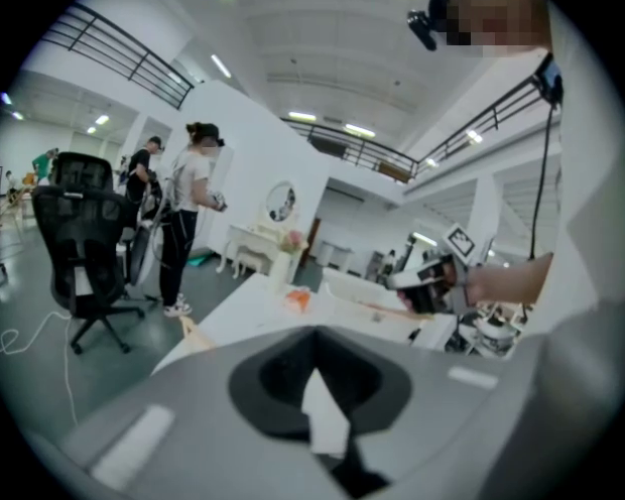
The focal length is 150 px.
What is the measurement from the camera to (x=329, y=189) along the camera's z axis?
432.2 centimetres

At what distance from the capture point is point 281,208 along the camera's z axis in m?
2.24

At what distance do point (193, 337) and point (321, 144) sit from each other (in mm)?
4421

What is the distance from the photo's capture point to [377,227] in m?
4.40

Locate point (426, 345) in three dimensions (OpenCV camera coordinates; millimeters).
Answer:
(1281, 1069, 1287)

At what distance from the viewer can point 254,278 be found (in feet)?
2.47

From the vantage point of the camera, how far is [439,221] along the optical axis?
368.3 cm

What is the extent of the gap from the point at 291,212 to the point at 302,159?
0.82 m

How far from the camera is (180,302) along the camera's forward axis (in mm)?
1210

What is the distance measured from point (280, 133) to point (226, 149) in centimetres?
91.7

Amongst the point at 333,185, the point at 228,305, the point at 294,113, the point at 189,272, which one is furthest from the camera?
the point at 294,113

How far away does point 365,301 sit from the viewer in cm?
65.3

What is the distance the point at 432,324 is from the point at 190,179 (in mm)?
2564

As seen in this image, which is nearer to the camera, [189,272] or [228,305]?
[228,305]

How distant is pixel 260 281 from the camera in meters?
0.74

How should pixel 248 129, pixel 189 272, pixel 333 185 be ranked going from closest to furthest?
pixel 189 272
pixel 248 129
pixel 333 185

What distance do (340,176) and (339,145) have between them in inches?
41.23

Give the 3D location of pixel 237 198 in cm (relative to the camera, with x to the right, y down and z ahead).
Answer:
(-122.1, -84.8, 226.2)

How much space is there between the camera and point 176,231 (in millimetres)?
881

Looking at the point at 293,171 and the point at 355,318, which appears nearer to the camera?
the point at 355,318

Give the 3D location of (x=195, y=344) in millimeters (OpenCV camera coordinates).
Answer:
(-305, 244, 298)

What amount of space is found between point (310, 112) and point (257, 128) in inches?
179.45

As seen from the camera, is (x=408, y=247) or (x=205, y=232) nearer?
(x=205, y=232)
